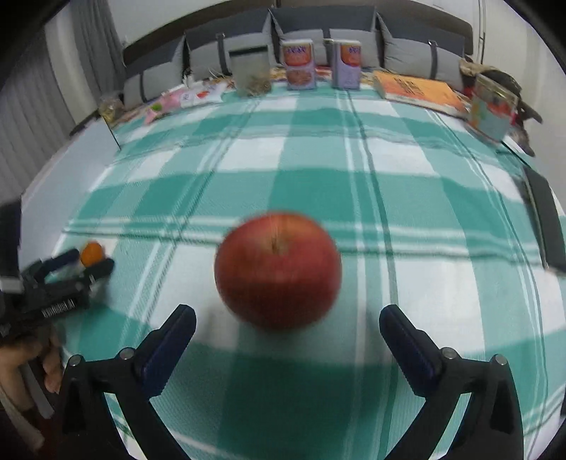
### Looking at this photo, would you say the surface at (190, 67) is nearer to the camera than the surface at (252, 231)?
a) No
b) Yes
a

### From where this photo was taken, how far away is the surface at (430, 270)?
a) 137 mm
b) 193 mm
a

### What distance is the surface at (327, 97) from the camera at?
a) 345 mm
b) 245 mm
a

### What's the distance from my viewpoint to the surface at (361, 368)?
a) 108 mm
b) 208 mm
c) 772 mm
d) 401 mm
a

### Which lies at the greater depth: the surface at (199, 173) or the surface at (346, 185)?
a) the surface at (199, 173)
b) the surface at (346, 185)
a

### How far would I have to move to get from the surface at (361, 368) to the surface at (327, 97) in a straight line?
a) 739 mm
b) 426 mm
b

